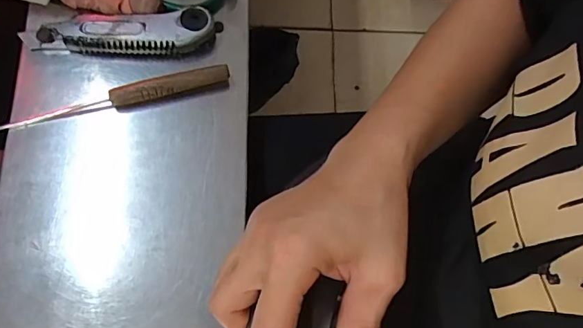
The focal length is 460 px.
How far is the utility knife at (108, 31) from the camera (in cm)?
39.8
